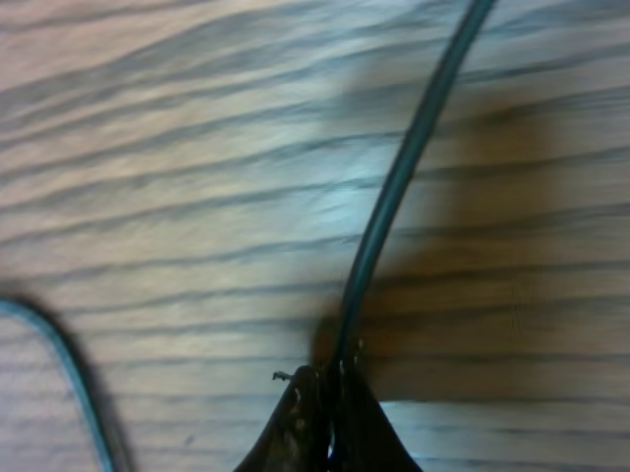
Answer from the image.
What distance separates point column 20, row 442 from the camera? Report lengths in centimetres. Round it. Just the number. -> 13
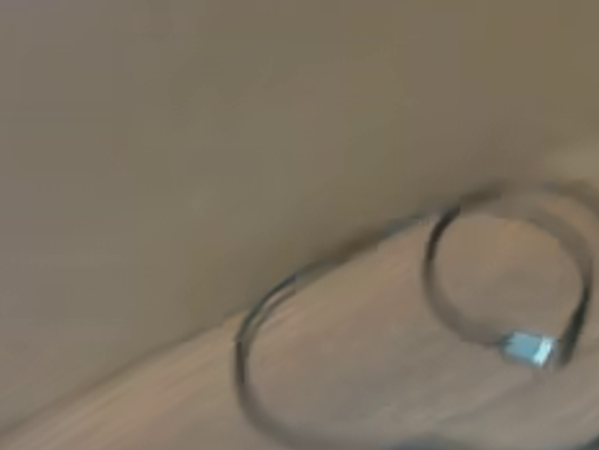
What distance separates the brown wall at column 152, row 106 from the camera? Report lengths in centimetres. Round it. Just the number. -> 52
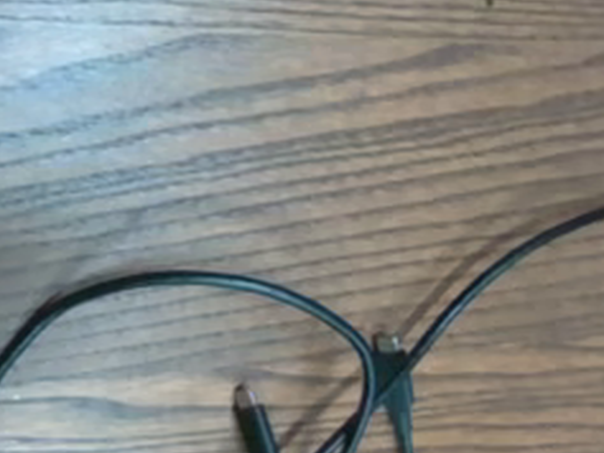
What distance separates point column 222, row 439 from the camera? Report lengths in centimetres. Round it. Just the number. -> 30
